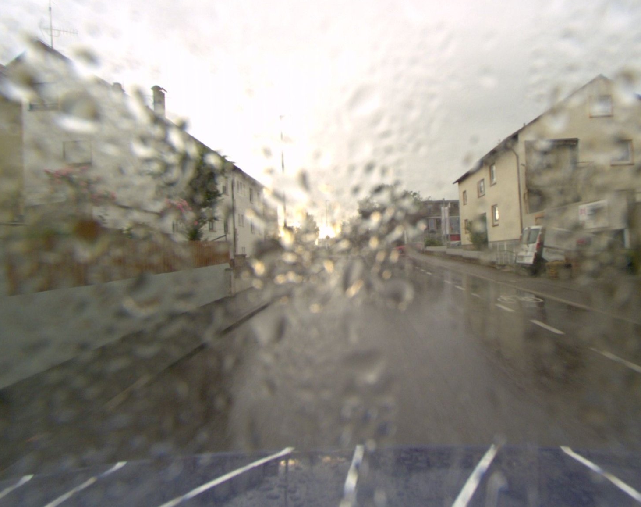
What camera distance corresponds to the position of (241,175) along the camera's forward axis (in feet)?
108

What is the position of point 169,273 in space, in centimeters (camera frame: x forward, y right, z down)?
(867, -306, 41)

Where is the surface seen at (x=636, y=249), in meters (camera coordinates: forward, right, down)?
(12.35, 10.70, -0.13)

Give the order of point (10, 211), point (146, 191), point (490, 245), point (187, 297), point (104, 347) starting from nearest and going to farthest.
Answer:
point (104, 347), point (187, 297), point (10, 211), point (146, 191), point (490, 245)

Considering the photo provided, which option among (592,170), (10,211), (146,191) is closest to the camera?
(10,211)

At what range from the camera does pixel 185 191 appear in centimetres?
1085

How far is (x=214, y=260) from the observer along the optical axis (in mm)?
11117

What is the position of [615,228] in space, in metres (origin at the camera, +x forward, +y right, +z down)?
(13.17, 10.61, -0.89)

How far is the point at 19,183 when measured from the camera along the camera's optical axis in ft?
35.9

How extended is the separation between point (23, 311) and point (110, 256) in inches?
69.5

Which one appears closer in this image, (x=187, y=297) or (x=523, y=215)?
(x=187, y=297)

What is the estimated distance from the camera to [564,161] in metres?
23.5

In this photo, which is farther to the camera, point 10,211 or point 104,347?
point 10,211

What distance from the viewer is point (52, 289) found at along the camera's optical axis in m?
5.55

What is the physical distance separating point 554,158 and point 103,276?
24.5 metres

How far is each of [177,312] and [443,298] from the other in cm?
662

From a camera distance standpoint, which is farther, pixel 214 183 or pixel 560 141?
pixel 560 141

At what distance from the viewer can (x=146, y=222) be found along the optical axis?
52.8ft

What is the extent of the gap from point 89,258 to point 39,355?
1.51 metres

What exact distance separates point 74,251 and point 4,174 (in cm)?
652

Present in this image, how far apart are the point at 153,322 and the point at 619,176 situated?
79.6 feet

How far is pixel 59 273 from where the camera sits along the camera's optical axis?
5.85 m

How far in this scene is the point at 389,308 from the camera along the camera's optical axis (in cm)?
956
